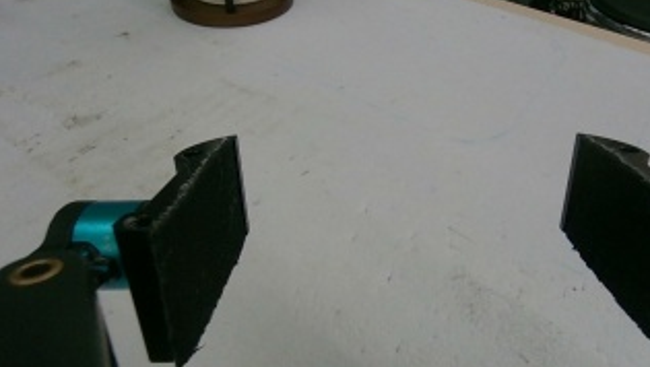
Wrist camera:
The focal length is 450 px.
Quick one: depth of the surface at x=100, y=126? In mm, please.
281 mm
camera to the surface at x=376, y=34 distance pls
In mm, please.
363 mm
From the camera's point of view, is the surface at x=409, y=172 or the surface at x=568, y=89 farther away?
the surface at x=568, y=89
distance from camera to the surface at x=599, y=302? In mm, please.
180 mm
